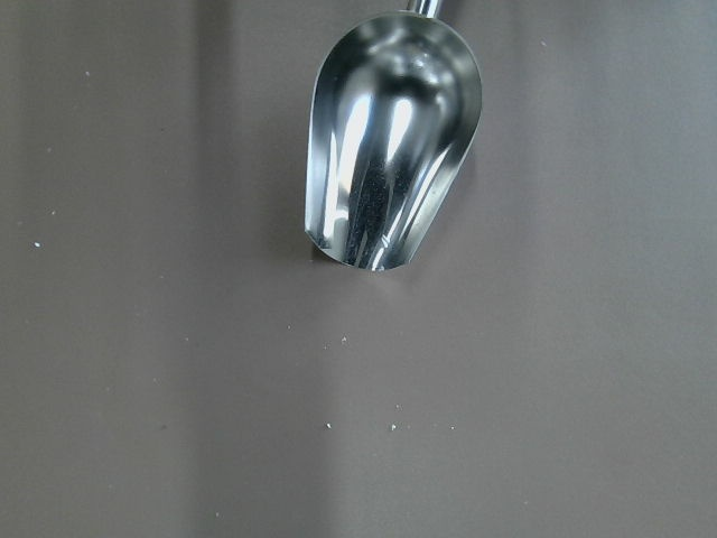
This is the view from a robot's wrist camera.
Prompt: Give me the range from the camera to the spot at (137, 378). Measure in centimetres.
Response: 33.5 centimetres

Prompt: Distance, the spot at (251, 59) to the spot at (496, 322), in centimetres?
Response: 23.3 centimetres

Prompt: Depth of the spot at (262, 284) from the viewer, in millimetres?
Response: 334 millimetres

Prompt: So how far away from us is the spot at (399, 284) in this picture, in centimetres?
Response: 32.9 centimetres

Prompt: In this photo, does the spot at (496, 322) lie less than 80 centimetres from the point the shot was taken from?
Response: yep

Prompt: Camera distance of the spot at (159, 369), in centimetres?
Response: 33.5 centimetres

